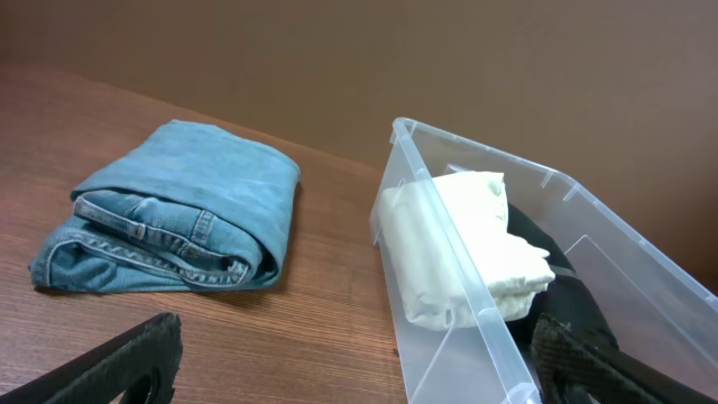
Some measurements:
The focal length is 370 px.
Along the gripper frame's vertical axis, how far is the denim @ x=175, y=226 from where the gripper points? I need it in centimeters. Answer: down: 6.8
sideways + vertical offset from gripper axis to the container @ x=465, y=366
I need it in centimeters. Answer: right: 6.2 / down: 10.9
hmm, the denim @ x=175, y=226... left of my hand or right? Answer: left
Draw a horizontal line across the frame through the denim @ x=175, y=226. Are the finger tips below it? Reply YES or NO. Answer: YES
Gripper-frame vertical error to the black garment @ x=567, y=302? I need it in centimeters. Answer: down: 15.8
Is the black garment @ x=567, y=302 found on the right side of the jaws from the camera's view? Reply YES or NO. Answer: YES
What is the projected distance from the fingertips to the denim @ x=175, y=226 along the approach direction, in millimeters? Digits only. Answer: 174
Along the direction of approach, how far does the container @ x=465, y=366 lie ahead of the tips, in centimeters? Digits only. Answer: 7.9
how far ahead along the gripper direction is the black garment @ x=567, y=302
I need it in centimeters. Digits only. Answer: 19.0
